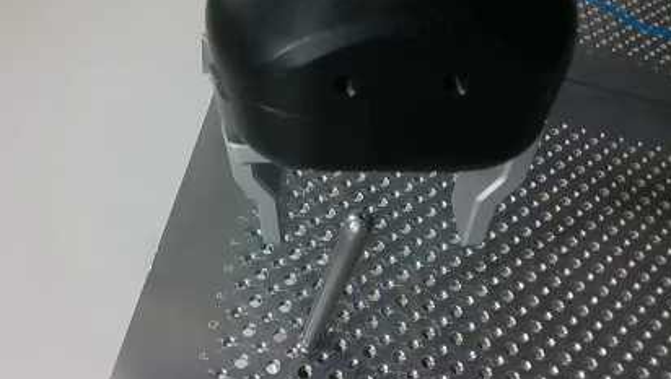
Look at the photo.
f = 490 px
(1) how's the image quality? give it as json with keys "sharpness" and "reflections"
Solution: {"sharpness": "a bit soft", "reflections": "bright glints on the metal"}
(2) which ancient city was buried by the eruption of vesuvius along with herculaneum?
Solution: pompeii
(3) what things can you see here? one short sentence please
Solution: a black gripper with two grey fingers, a metal rod, a metal surface full of holes, a plain pale area and a bit of blue cable.
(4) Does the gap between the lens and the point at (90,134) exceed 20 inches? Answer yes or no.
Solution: No
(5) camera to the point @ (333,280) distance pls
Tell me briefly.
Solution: 9.2 inches.
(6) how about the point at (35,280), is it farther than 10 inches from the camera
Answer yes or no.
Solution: Yes
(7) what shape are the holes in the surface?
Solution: round
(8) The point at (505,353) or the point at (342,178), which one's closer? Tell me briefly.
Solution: The point at (505,353).
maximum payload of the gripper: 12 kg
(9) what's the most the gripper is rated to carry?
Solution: 12 kg
